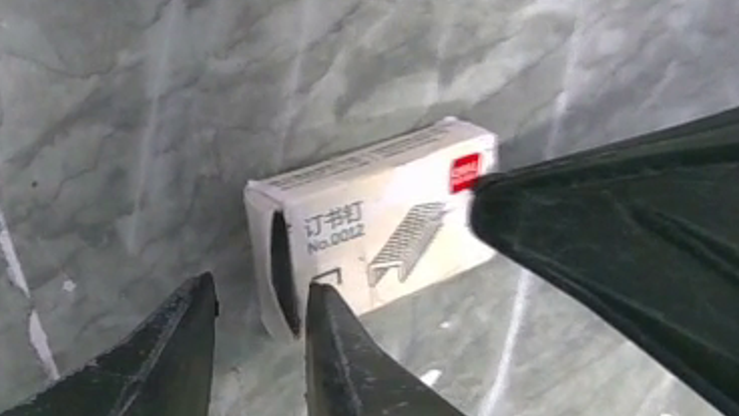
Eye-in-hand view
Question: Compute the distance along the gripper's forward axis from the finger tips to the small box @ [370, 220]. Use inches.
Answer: 0.7

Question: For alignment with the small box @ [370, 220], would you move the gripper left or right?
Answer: right

